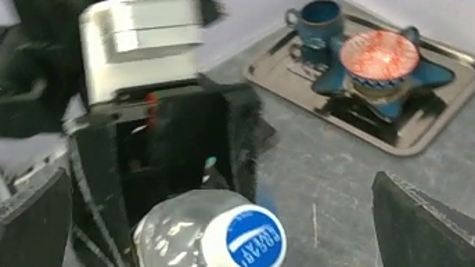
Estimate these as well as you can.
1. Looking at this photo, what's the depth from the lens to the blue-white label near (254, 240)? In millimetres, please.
217 mm, roughly.
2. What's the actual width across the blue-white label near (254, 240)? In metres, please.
That'd be about 0.025 m.
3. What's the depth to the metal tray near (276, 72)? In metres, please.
It's roughly 0.955 m from the lens.
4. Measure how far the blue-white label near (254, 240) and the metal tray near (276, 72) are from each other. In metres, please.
Approximately 0.751 m.
